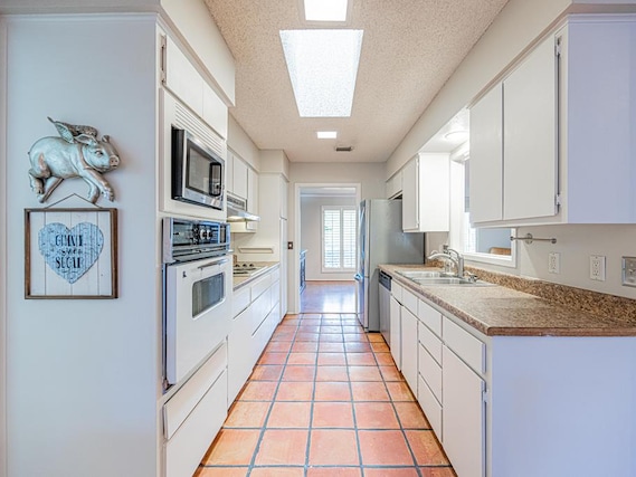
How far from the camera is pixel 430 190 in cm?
332

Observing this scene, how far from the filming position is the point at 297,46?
218 centimetres

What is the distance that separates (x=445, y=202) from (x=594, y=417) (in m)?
2.33

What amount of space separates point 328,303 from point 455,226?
10.8ft

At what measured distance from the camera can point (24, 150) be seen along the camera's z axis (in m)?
1.37

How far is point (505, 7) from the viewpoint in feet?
5.49

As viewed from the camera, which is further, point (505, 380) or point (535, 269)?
point (535, 269)

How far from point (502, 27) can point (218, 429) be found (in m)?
2.76

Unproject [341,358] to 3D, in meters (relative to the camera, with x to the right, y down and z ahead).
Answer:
(0.24, 1.20, 3.33)

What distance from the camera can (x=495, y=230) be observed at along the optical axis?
8.95ft

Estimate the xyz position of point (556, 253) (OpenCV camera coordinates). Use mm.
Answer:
(1232, 75, 1698)

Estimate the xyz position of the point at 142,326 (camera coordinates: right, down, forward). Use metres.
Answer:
(-0.71, 0.36, 1.36)

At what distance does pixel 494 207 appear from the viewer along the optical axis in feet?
5.76

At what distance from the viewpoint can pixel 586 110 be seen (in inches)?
49.7

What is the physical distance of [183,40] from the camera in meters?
1.51

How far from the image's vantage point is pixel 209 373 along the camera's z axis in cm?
187

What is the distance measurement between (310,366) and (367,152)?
9.62 ft

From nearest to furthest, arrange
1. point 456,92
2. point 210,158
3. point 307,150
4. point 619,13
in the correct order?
point 619,13 → point 210,158 → point 456,92 → point 307,150

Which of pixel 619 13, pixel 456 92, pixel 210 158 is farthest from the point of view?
pixel 456 92

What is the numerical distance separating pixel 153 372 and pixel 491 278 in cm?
219

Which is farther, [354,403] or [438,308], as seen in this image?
[354,403]

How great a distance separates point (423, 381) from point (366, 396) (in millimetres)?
550

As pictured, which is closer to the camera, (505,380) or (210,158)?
(505,380)
